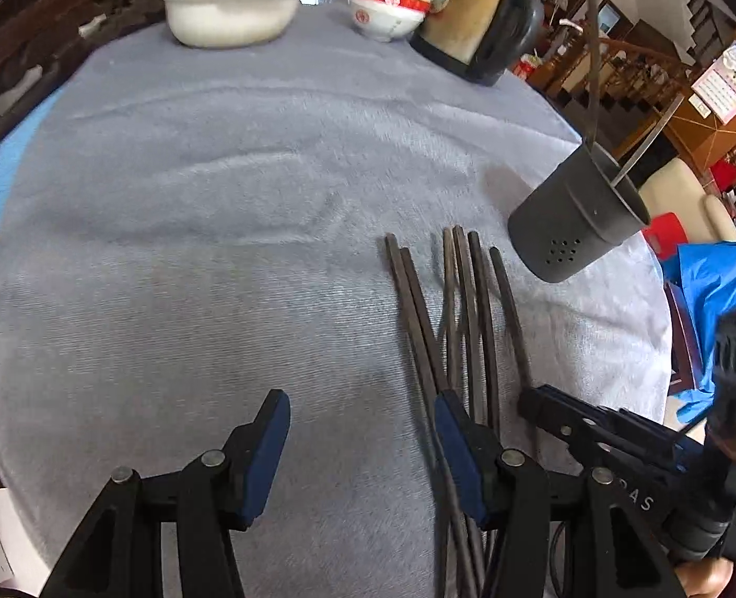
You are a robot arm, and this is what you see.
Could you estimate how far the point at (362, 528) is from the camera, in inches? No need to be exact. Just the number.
5
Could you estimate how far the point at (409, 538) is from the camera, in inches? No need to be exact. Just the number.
5
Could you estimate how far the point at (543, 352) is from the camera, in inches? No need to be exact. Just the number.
8
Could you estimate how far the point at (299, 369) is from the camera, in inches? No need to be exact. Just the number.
6
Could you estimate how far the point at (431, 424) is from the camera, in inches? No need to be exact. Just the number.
6
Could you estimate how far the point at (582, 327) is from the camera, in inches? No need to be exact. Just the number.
9
